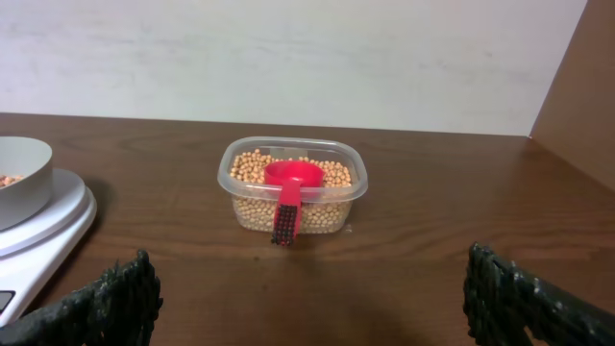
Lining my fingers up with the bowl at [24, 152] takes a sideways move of 29.2 centimeters left.
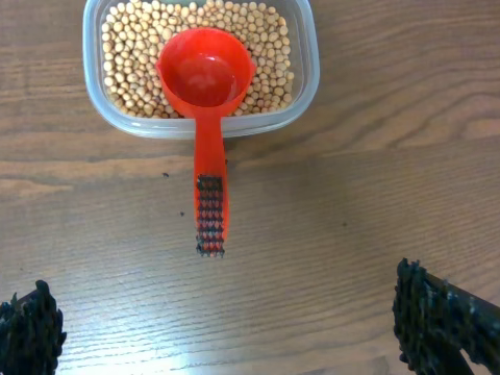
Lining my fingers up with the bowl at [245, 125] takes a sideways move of 1.9 centimeters right.
